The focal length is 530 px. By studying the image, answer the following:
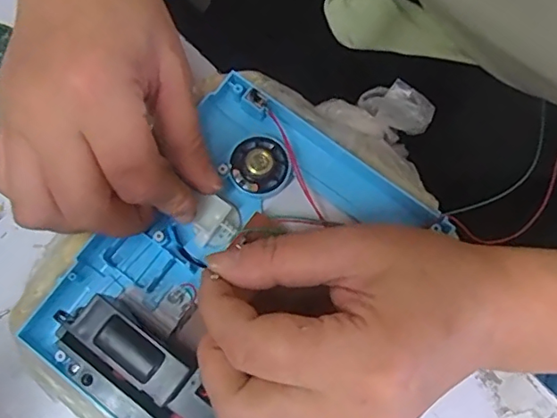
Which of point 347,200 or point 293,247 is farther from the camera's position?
point 347,200

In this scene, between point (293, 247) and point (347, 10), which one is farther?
point (347, 10)

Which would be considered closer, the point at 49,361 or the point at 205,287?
the point at 205,287

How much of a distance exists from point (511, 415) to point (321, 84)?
0.225 metres

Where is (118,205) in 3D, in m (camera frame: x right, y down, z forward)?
(-0.064, -0.001, 0.210)

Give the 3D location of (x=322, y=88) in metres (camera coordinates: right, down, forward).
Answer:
(0.029, -0.080, 0.363)

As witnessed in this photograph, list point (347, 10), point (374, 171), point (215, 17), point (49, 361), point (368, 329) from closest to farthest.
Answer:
point (368, 329), point (49, 361), point (374, 171), point (347, 10), point (215, 17)

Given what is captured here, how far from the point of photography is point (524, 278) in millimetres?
213

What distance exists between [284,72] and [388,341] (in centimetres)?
23.2

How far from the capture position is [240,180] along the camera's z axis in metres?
0.260

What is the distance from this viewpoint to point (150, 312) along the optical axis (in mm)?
250

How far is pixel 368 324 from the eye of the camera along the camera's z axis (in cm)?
17.9

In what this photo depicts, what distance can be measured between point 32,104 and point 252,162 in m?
0.104

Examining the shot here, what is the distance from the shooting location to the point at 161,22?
0.707 ft

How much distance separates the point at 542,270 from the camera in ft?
0.708

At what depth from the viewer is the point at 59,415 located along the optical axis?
0.866ft

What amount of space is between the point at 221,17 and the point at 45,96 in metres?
0.241

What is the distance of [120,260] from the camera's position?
0.836ft

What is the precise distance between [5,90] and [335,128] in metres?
0.150

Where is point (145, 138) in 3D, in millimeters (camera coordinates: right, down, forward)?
(-51, -27, 200)

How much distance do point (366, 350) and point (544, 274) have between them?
0.285 ft

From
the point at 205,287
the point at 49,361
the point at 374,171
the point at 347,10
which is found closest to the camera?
the point at 205,287

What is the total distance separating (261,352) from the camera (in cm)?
17.6
